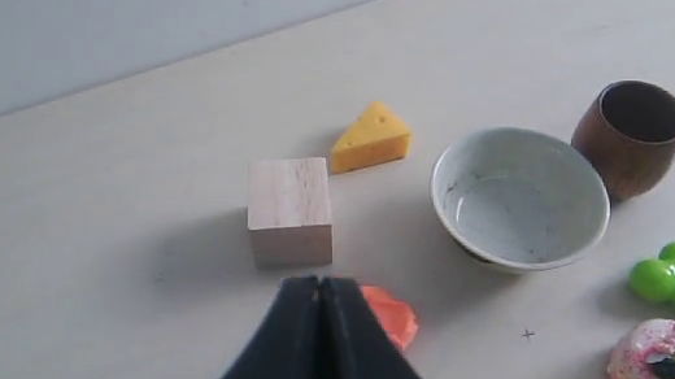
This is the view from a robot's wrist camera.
In reality, the wooden block @ x=288, y=204 is 2.4 in wide.
The direct distance between the wooden block @ x=288, y=204 and the wooden cup @ x=628, y=133 works out to 11.3 in.
